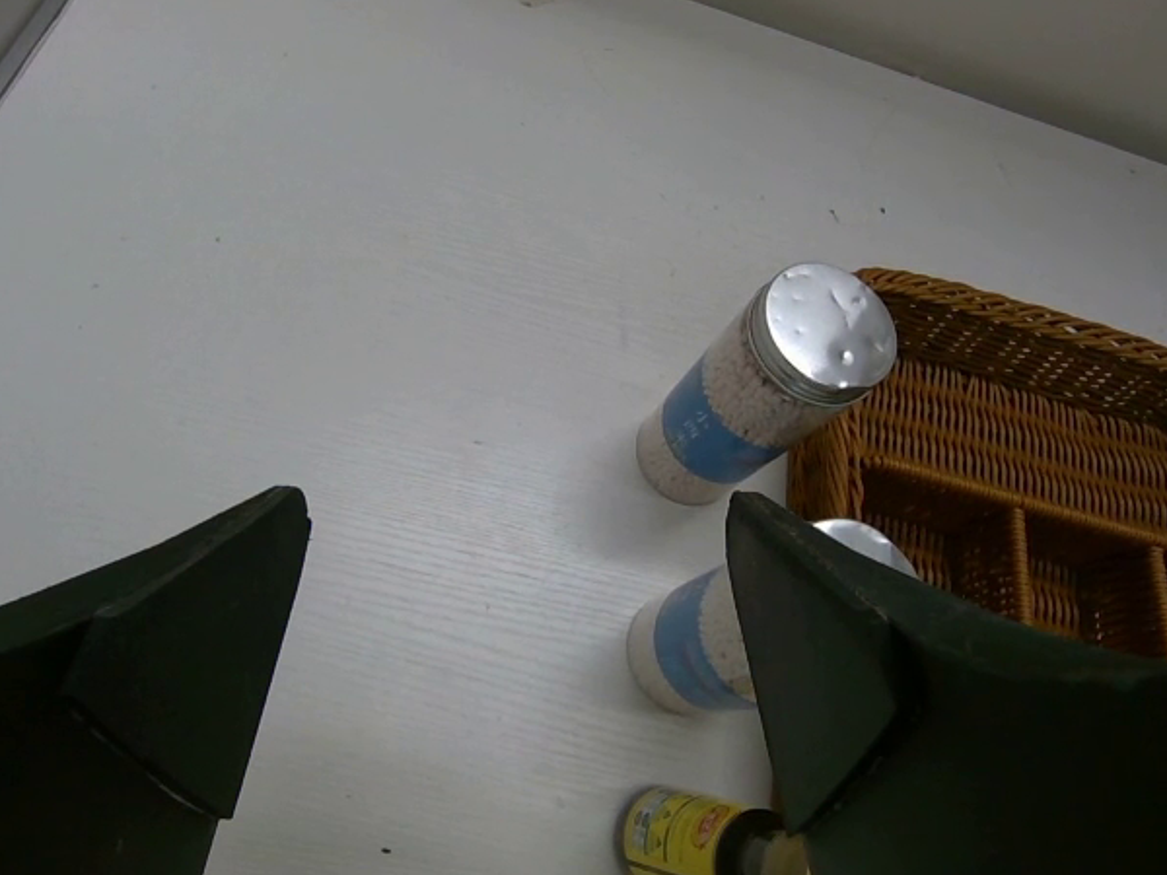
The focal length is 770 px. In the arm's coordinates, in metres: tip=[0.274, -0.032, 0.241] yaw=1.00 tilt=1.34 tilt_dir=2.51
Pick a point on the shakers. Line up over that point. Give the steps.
Shakers: at (773, 385)
Where the gripper would land: (407, 667)
Offset right in the image ≈ 0.119 m
Offset up in the image ≈ 0.089 m
Image right, in the arm's axes = (cos(yaw), sin(yaw)) = (cos(1.00), sin(1.00)) = (0.540, 0.841)
Image up, in the arm's axes = (-sin(yaw), cos(yaw)) = (-0.841, 0.540)
Move = offset right × image right + offset up × image up = 0.119 × (0.540, 0.841) + 0.089 × (-0.841, 0.540) = (-0.011, 0.148) m
New position = tip + move = (0.274, -0.032) + (-0.011, 0.148) = (0.263, 0.116) m
Length of the move = √((-0.011)² + 0.148²) = 0.148 m
Lined up already (within 0.02 m)? 0.148 ≥ 0.02, so no
